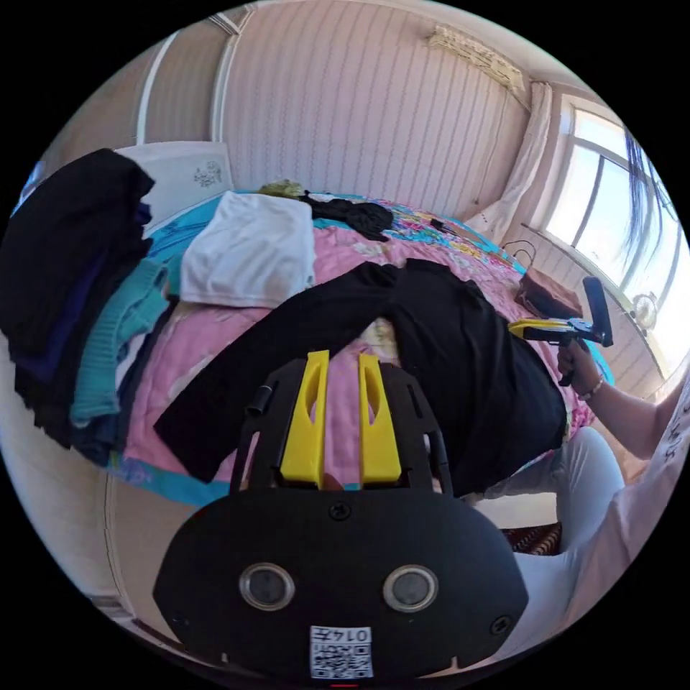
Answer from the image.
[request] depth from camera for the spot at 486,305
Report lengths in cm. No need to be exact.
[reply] 50cm
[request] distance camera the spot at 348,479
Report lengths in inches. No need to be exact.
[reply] 9in
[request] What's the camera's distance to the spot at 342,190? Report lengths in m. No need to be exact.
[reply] 1.52m
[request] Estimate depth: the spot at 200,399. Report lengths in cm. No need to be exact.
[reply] 23cm
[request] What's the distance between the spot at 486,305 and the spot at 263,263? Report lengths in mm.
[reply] 588mm
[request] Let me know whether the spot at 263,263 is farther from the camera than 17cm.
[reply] Yes
